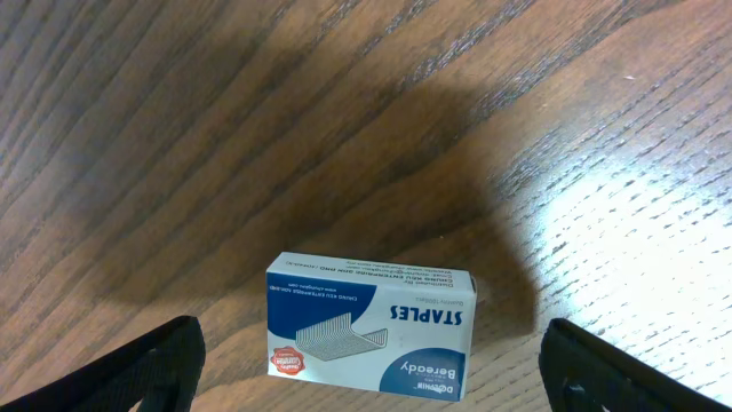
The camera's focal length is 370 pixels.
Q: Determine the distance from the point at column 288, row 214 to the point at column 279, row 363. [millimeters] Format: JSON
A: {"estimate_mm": 40}
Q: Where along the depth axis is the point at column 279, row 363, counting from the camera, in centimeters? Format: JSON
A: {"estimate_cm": 9.8}
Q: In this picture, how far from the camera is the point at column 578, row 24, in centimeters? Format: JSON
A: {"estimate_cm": 8.0}
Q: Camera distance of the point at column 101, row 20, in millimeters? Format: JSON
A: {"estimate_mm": 94}
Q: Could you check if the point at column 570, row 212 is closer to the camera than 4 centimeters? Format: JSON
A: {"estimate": false}
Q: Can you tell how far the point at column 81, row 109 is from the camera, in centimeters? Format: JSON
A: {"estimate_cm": 10.1}
